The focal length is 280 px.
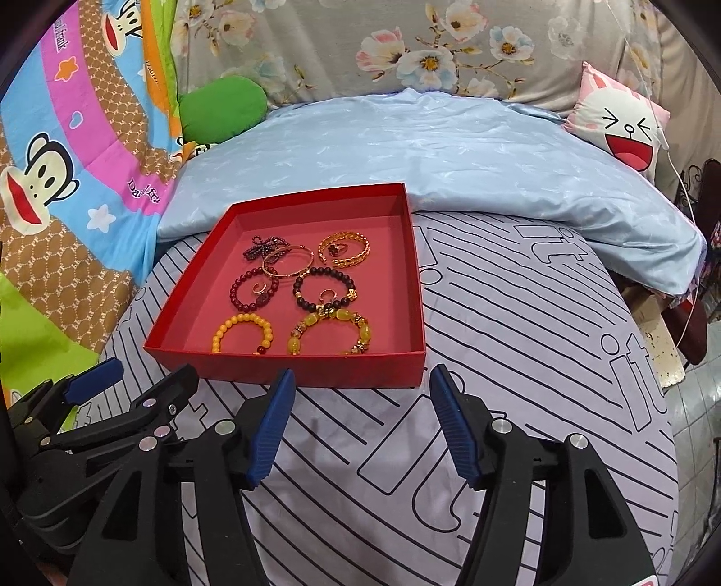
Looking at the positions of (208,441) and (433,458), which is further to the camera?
(433,458)

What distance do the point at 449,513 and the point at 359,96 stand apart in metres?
1.147

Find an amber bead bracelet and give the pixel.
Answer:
[331,332]

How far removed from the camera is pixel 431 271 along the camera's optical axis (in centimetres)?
27.5

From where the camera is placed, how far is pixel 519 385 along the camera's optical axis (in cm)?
18.4

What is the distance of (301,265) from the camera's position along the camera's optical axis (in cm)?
30.6

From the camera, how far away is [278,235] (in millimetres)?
352

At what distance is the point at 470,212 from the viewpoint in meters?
0.339

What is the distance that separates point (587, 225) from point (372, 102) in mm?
771

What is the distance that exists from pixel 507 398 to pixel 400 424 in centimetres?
8.3

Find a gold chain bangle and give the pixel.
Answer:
(344, 249)

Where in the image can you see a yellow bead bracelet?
[243, 333]

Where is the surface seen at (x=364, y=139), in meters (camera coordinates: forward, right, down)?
(0.493, 0.006, -0.328)

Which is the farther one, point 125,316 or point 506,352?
point 125,316

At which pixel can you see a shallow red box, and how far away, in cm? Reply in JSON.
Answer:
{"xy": [315, 369], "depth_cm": 18.2}

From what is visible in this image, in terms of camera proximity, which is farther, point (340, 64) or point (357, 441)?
point (340, 64)

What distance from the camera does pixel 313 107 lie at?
79.3cm

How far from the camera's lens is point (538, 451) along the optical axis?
0.206 ft

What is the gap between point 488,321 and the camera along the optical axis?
22.7 cm

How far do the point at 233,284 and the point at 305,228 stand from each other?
120mm

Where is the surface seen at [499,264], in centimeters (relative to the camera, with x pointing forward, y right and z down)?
(27.1, 14.7, -4.1)
